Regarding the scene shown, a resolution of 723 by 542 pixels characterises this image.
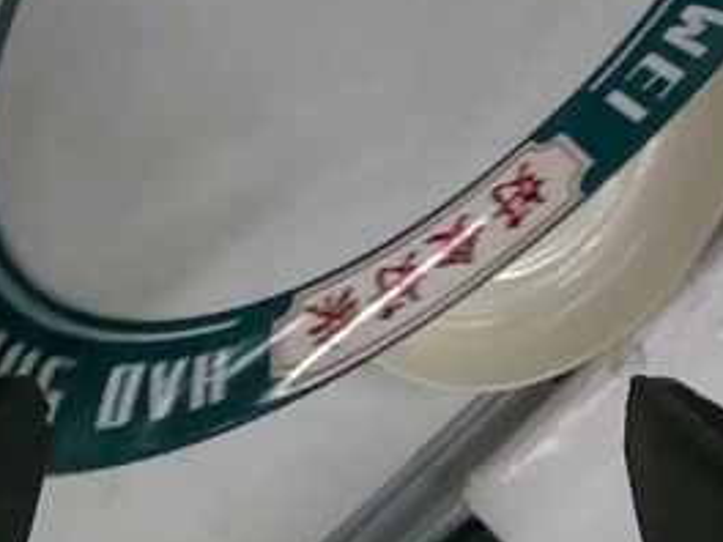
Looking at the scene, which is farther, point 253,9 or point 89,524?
point 89,524

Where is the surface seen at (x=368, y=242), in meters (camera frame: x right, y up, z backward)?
(0.001, 0.005, -0.206)

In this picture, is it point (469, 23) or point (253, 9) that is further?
point (469, 23)

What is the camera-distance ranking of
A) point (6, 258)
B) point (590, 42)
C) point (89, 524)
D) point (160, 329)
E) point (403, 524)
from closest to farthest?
1. point (6, 258)
2. point (160, 329)
3. point (590, 42)
4. point (89, 524)
5. point (403, 524)

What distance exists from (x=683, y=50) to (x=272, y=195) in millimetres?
87

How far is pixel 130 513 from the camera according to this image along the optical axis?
0.380 meters

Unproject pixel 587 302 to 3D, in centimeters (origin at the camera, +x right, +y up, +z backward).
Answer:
(9.0, -1.3, -42.6)

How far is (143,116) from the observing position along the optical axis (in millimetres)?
145

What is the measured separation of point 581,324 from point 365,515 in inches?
4.59

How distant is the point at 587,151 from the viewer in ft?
0.723

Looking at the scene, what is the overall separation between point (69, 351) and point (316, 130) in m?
0.053

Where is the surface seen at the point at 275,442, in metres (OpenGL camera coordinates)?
(-0.032, -0.064, -0.398)

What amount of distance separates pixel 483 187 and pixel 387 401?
0.700ft

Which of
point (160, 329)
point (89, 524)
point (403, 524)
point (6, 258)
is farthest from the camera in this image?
point (403, 524)

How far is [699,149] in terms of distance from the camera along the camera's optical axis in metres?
0.422

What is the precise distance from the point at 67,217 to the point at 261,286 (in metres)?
0.053

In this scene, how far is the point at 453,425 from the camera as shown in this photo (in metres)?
0.439

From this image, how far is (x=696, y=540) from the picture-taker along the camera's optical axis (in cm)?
11.7

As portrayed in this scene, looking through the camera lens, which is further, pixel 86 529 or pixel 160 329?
pixel 86 529

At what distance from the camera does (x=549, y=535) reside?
19.29 inches

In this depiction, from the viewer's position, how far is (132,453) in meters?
0.186

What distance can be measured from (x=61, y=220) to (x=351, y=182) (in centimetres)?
6.1

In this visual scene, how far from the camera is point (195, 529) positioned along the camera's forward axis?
0.397 m
